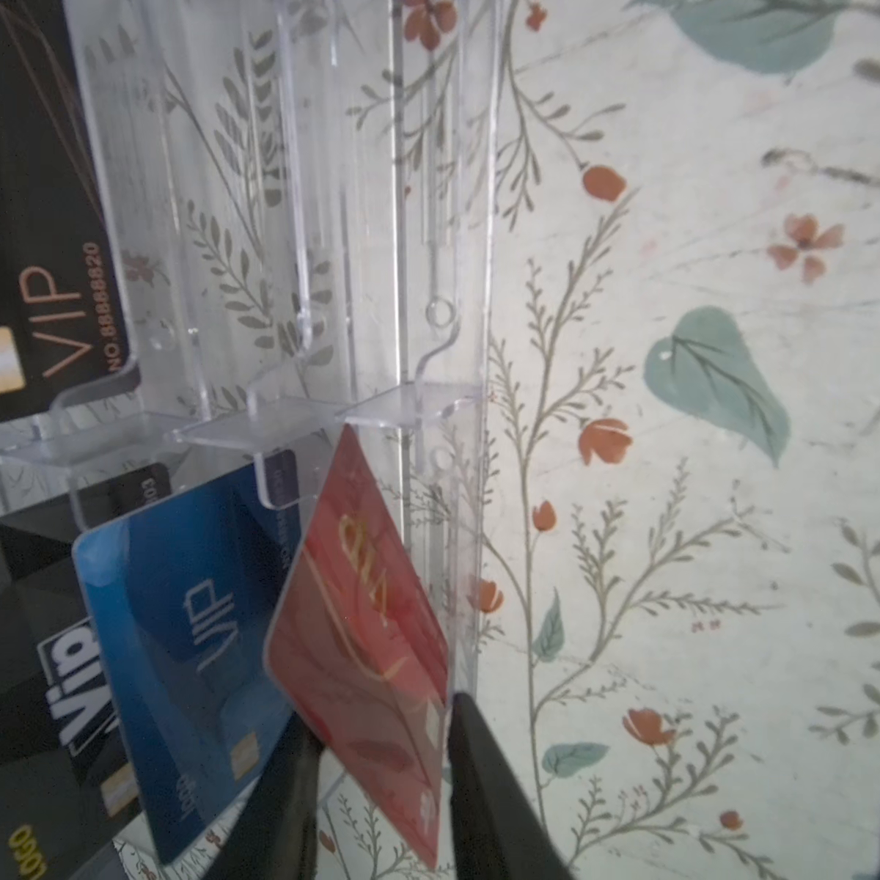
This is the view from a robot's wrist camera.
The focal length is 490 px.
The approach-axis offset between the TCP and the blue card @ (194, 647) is 1.5 centimetres.
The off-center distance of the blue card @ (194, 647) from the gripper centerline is 4.1 centimetres left.
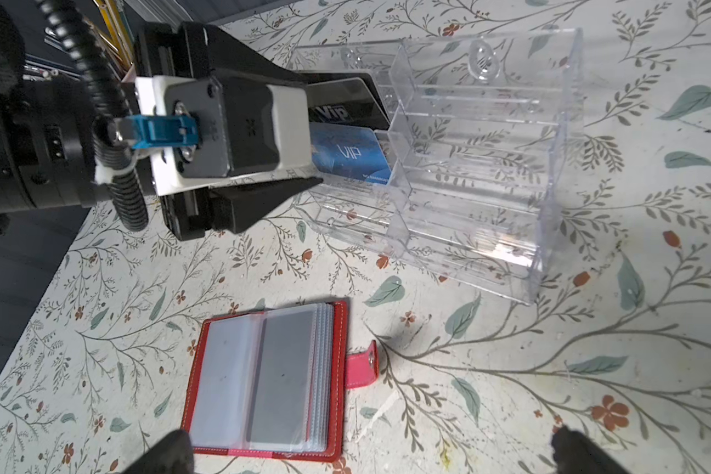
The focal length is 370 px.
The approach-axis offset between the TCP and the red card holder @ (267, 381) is 14.2 centimetres.
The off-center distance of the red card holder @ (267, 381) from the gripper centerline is 8.6 centimetres left.
